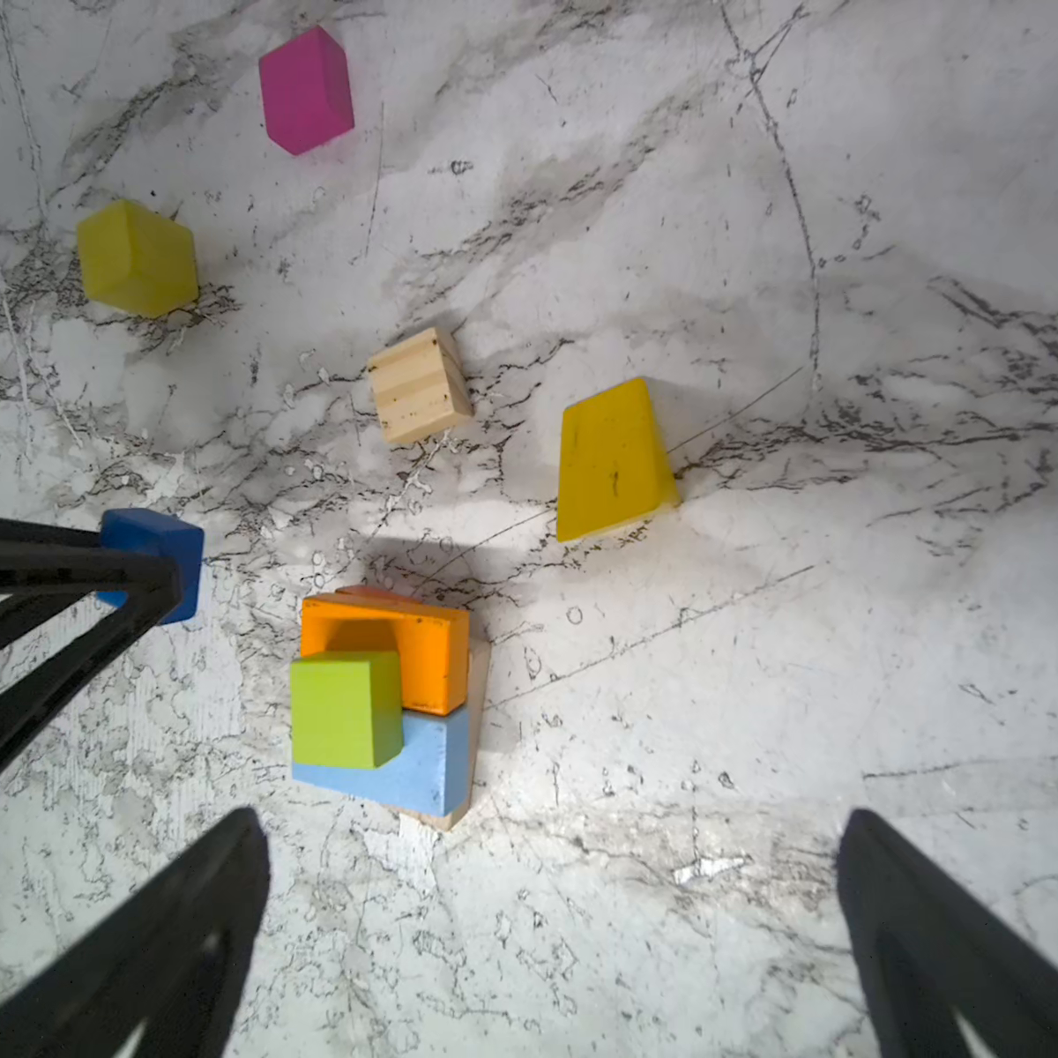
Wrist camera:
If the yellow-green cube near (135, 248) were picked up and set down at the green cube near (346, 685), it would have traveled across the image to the right.
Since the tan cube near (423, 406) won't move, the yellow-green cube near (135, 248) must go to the right in the image to meet it.
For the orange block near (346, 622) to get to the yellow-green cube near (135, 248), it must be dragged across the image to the left.
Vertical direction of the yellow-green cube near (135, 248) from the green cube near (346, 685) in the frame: up
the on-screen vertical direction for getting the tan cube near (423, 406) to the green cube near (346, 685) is down
